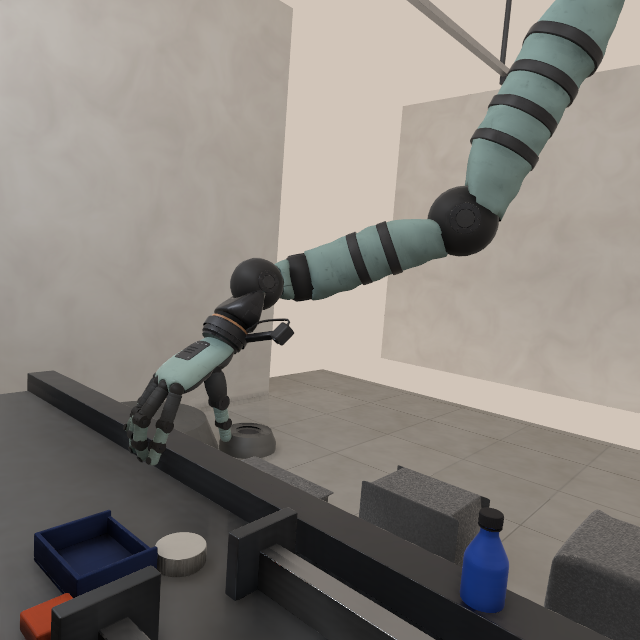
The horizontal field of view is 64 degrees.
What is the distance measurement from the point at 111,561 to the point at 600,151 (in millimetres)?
5739

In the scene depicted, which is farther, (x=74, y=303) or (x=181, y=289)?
(x=181, y=289)

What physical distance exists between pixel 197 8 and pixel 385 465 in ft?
11.093

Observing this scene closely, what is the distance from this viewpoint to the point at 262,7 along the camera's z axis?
4.025 m

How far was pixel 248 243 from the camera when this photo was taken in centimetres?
422.3

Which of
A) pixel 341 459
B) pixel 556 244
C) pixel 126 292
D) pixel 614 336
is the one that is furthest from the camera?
pixel 556 244

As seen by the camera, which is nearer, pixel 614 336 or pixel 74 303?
pixel 74 303

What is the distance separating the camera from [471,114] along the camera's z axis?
235.13 inches

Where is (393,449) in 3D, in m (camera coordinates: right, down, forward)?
(0.496, 0.874, 3.450)

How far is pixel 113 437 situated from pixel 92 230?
254.9 centimetres

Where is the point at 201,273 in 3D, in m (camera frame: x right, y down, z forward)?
(-0.909, -0.357, 3.919)

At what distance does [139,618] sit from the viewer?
1.673 feet

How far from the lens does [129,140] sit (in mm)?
3369

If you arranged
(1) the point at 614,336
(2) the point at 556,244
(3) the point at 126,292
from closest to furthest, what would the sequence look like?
1. (3) the point at 126,292
2. (1) the point at 614,336
3. (2) the point at 556,244

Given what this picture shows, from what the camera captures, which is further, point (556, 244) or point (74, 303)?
point (556, 244)

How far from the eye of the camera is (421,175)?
6.439 metres

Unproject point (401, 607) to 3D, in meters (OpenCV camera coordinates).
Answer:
(0.096, 0.340, 0.604)

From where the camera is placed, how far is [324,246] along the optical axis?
75.2 cm

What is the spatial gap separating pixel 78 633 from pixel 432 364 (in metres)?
6.183

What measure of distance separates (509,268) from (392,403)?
2.270 metres

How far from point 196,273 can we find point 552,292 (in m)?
3.747

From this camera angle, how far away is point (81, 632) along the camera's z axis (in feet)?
1.528

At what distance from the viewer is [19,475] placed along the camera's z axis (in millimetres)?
894
